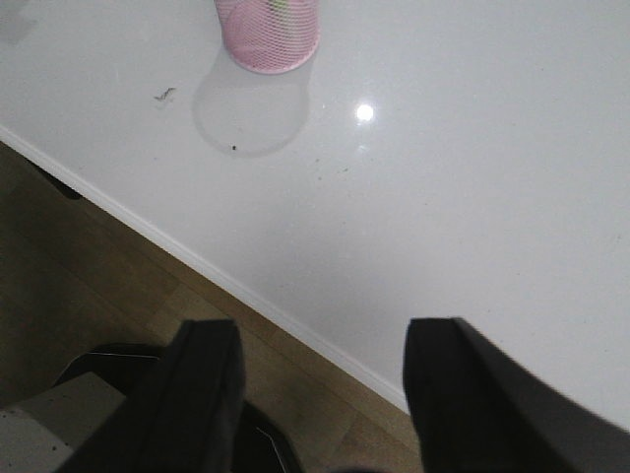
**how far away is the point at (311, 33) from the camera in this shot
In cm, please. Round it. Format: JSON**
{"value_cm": 38}

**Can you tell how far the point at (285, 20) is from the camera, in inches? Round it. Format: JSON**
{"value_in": 14}

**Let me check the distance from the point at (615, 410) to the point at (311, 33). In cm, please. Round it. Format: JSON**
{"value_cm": 34}

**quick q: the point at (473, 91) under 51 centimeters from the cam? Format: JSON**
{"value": true}

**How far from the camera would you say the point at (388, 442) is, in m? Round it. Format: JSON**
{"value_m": 1.01}

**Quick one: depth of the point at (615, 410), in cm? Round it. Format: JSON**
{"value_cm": 31}

